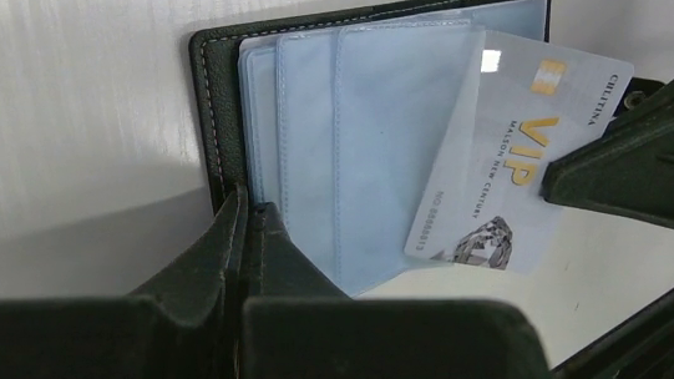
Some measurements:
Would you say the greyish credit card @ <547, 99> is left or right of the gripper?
right
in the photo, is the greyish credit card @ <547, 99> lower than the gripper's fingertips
no
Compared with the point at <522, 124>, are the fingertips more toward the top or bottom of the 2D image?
bottom
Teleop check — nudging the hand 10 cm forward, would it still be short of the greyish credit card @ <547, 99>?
no
